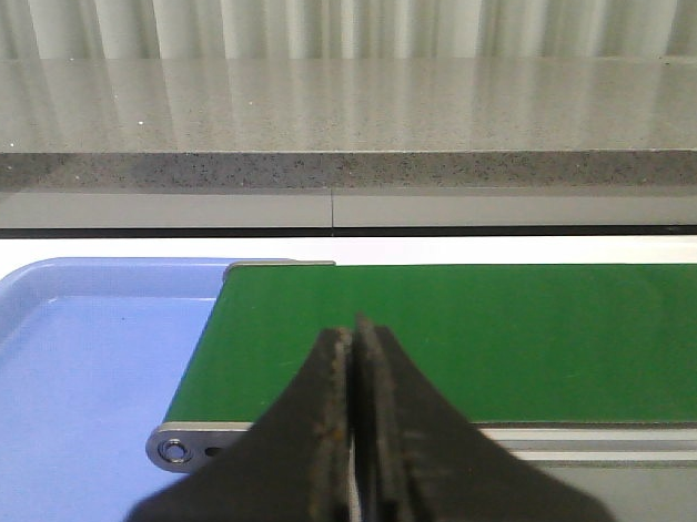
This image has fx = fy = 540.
How much distance separates the camera from the blue tray at 82,362?
39.9 centimetres
How much distance separates the camera from the spot at pixel 536,47?
100.2 centimetres
How much distance separates the camera from the spot at pixel 563,367?
28.7 centimetres
How much distance separates the camera from the spot at pixel 50,252?
55.2 centimetres
How much distance separates the camera from the spot at pixel 452,299?
34.5 centimetres
How much distance separates the camera from the spot at pixel 182,277?
46.6 centimetres
